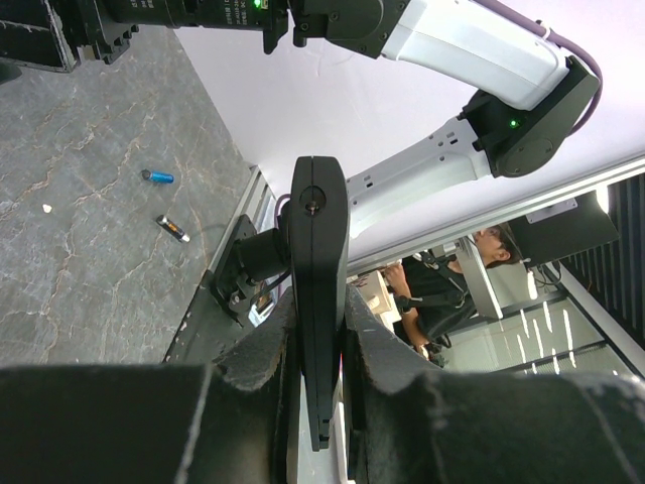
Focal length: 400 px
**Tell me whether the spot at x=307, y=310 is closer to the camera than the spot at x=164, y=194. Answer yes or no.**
yes

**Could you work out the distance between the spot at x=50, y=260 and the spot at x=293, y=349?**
0.248 metres

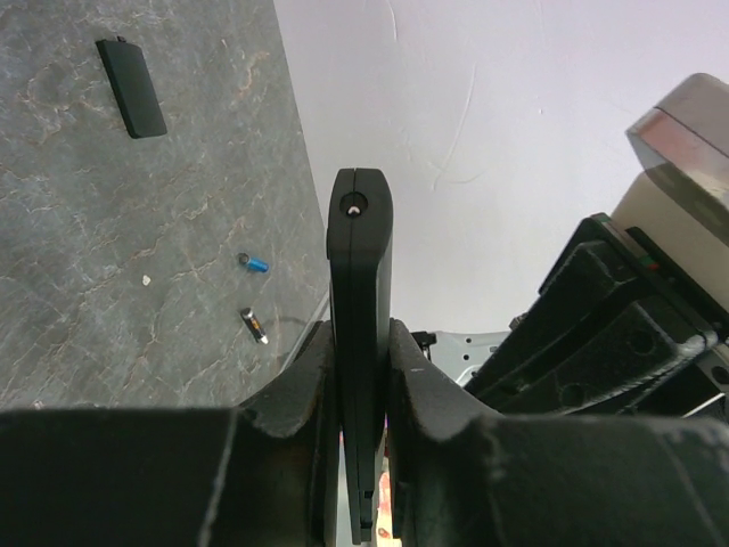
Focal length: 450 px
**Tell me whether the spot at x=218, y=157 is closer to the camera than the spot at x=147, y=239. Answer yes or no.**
no

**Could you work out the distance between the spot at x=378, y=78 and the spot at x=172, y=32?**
0.392 metres

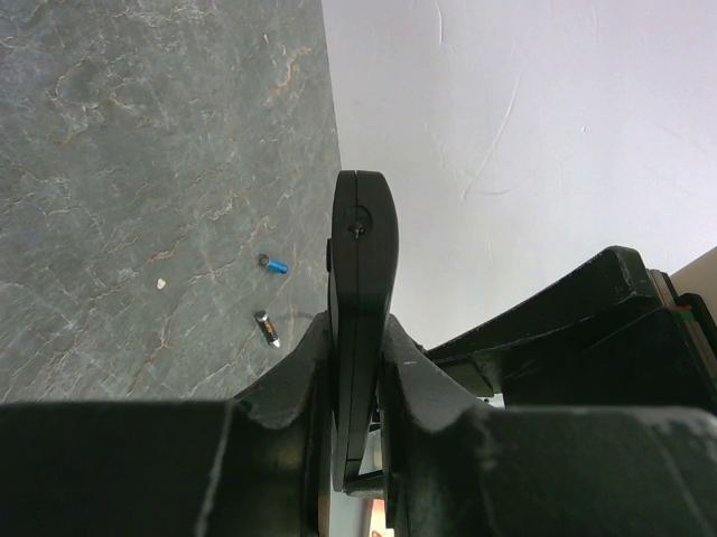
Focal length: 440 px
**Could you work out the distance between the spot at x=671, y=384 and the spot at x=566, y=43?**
0.626 metres

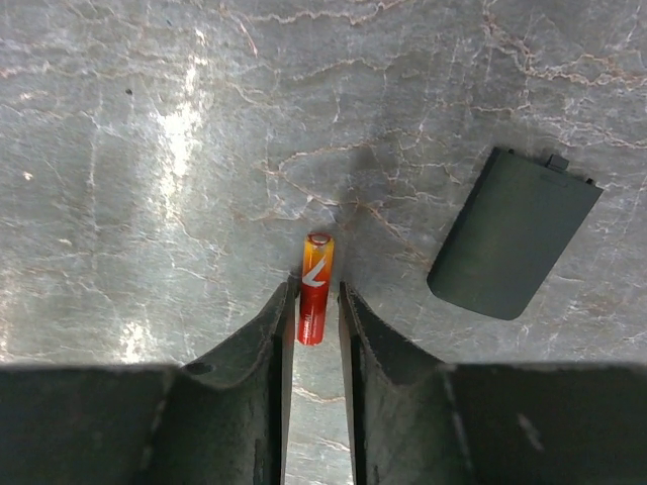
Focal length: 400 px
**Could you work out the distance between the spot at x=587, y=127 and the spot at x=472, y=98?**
0.039 metres

